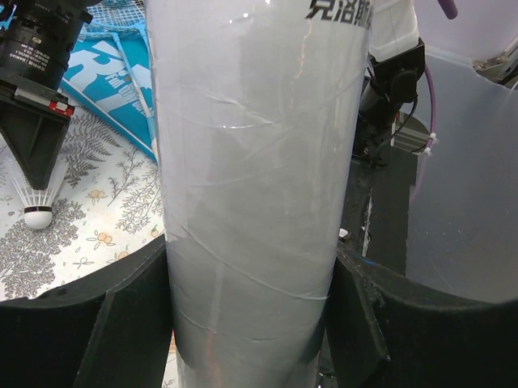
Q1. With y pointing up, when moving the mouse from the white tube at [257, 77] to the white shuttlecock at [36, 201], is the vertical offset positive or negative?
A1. negative

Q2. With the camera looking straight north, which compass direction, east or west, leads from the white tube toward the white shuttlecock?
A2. west

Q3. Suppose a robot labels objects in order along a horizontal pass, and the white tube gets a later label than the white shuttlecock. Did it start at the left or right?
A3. left

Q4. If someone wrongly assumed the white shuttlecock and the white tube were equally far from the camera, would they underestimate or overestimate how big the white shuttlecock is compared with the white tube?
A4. underestimate

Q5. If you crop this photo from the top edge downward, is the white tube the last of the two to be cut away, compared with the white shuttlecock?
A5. no

